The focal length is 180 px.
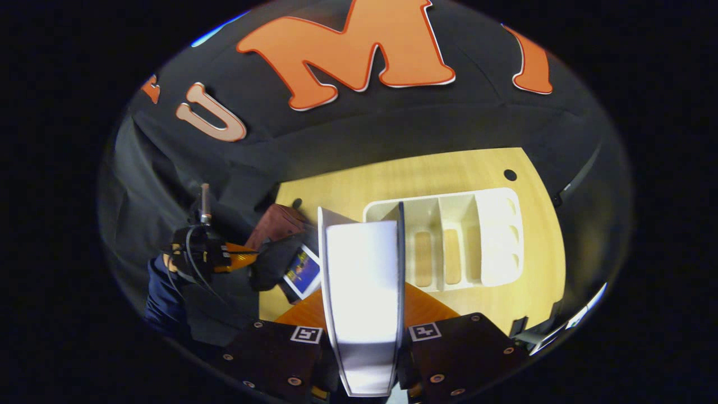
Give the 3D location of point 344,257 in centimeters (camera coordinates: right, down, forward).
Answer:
(-0.7, 2.6, 7.8)

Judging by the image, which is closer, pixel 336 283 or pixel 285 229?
pixel 336 283

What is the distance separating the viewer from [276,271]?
1.555 ft

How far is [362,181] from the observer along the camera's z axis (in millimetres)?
672

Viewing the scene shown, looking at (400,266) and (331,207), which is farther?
(331,207)

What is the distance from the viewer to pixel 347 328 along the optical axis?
70mm

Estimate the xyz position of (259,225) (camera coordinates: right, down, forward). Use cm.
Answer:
(-38.1, 8.2, 59.9)

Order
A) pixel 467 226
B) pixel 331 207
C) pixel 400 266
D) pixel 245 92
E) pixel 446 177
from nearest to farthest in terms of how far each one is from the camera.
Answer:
pixel 400 266 → pixel 245 92 → pixel 467 226 → pixel 446 177 → pixel 331 207

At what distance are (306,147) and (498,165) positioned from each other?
0.672m

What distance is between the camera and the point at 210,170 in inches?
22.52

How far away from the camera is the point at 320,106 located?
0.341m

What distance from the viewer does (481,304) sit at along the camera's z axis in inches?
13.36

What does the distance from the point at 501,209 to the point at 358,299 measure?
0.395 m

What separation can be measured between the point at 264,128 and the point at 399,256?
515 mm

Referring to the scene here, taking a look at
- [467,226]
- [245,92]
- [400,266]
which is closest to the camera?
[400,266]

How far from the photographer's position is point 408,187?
1.944 feet

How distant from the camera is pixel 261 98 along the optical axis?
294 millimetres

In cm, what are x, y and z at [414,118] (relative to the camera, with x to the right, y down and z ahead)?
(13.3, -24.2, 37.5)

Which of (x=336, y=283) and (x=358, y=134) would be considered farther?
(x=358, y=134)

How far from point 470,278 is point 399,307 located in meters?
0.450

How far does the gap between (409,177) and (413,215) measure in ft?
0.773

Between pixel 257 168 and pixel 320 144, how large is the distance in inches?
13.29

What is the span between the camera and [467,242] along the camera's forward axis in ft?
1.392
